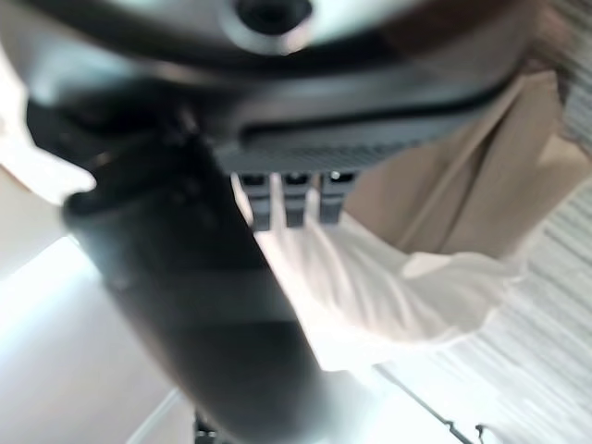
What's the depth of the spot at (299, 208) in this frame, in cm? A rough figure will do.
~17 cm.
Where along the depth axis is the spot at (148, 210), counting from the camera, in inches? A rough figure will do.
~2 in.
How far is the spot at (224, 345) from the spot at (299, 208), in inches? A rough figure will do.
~4 in.
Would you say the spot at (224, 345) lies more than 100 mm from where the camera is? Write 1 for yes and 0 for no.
0
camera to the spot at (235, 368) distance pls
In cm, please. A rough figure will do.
~7 cm.
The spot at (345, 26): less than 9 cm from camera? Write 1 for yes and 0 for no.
1
